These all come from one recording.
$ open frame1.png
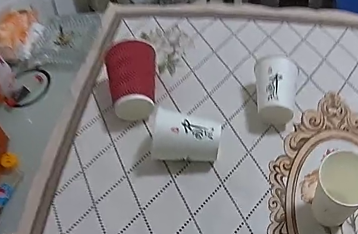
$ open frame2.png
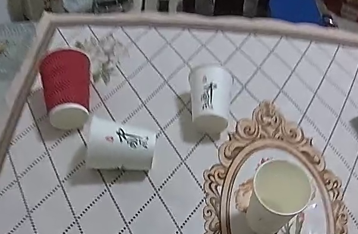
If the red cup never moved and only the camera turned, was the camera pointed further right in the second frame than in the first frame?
yes

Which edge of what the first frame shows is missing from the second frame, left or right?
left

